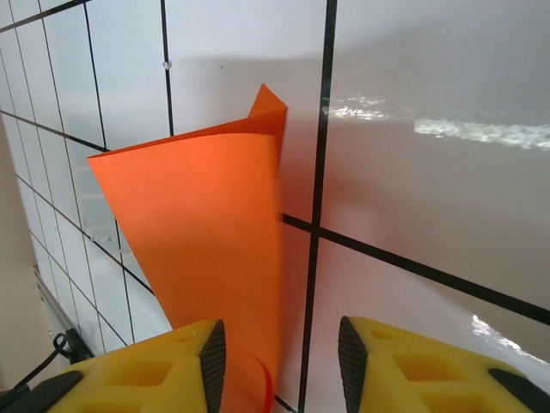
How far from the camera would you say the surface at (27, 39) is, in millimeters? ~329 mm.
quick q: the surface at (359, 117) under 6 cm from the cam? No.
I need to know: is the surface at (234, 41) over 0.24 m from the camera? No.
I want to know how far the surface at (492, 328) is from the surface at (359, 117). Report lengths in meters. ~0.07 m.
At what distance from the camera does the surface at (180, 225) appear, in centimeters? ~13 cm.
